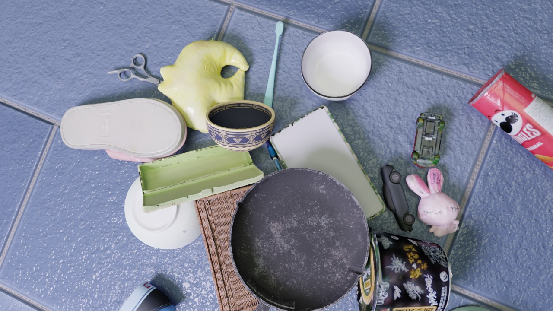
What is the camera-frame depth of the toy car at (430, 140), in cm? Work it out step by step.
Edge pixels: (431, 112), (423, 168)
Actual size across the view: about 9.2 cm
Size in pixels = sqrt((431 - 423)^2 + (168 - 112)^2) = 57 px
Focal length: about 400 px
Distance from the camera = focal length * actual size / size in pixels = 400 * 9.2 / 57 = 64.6 cm
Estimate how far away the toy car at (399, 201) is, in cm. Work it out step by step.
Edge pixels: (385, 165), (407, 231)
Actual size across the view: about 11.3 cm
Size in pixels = sqrt((407 - 385)^2 + (231 - 165)^2) = 70 px
Distance from the camera = focal length * actual size / size in pixels = 400 * 11.3 / 70 = 64.6 cm
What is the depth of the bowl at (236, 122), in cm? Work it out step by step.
Edge pixels: (205, 123), (274, 123)
Actual size across the view: about 11.4 cm
Size in pixels = 274 - 205 = 69 px
Distance from the camera = focal length * actual size / size in pixels = 400 * 11.4 / 69 = 66.1 cm
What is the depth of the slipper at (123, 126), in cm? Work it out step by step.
Edge pixels: (60, 130), (187, 130)
Actual size across the view: about 23.1 cm
Size in pixels = 187 - 60 = 127 px
Distance from the camera = focal length * actual size / size in pixels = 400 * 23.1 / 127 = 72.8 cm
